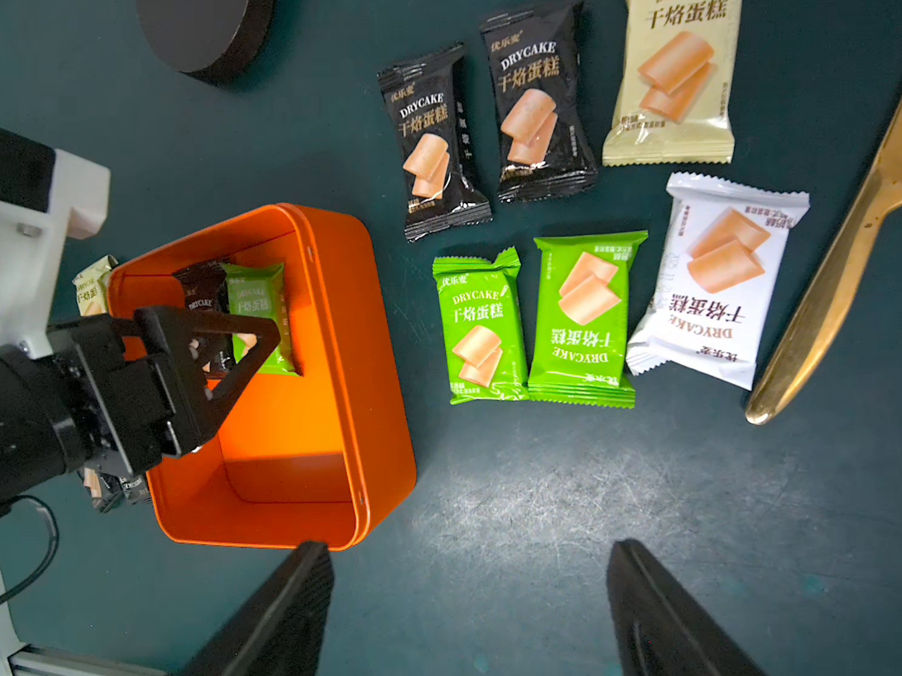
Straight-line range from the fingertips to the gold knife at [874, 195]: 21.0 centimeters.
